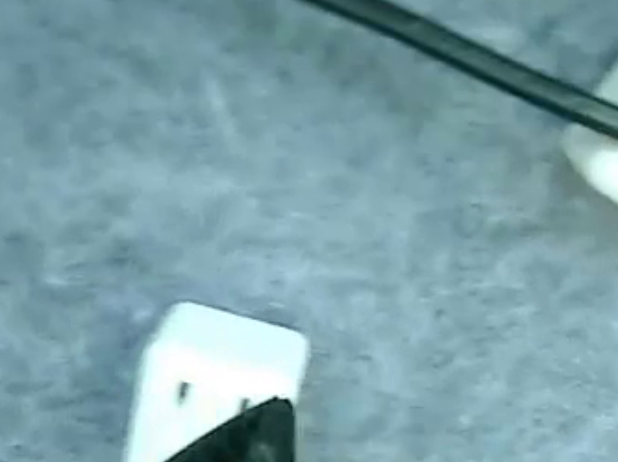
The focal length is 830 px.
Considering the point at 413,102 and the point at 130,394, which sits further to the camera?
the point at 130,394

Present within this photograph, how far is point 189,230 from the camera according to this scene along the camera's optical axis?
164 mm

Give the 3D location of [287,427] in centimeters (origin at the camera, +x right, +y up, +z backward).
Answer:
(-0.3, -3.0, -12.5)

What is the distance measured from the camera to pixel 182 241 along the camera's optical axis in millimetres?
165

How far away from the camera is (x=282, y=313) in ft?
0.569

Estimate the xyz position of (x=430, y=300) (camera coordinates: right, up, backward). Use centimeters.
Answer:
(2.6, -1.5, -17.4)

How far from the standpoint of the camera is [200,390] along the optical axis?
164 millimetres

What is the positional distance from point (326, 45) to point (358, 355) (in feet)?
0.219

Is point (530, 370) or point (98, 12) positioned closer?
point (98, 12)

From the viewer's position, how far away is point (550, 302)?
0.571ft

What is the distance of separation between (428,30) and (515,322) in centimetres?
7.2

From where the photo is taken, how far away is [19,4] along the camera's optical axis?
0.148 metres

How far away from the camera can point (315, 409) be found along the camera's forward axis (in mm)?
184

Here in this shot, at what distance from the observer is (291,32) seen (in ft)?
0.489

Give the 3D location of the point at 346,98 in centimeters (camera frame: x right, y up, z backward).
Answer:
(0.7, 2.4, -15.4)

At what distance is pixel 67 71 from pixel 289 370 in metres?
0.069

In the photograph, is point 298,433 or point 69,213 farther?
point 298,433

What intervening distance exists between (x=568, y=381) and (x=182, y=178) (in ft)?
0.312

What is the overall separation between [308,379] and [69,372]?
5.0 centimetres

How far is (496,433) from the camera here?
188mm

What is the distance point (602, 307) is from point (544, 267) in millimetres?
17
